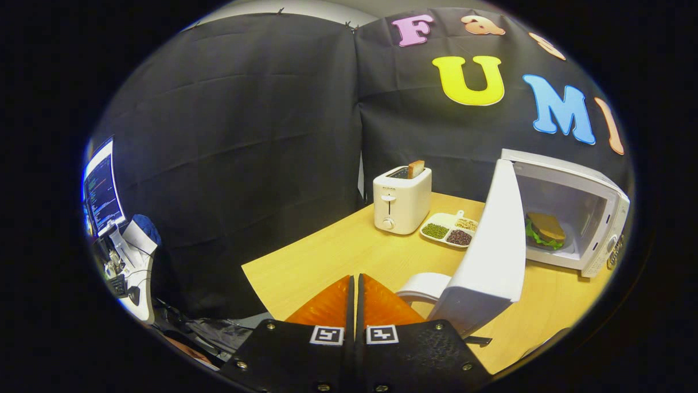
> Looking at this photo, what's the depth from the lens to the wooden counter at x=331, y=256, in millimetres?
The depth is 433 mm.
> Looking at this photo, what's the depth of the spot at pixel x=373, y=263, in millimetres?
The depth is 395 mm.
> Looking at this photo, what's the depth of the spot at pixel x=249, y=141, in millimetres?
The depth is 641 mm.
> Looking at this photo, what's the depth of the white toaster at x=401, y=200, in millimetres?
The depth is 441 mm.
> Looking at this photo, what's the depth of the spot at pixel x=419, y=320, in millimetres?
The depth is 72 mm.
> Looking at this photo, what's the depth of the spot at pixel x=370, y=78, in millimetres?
The depth is 857 mm.
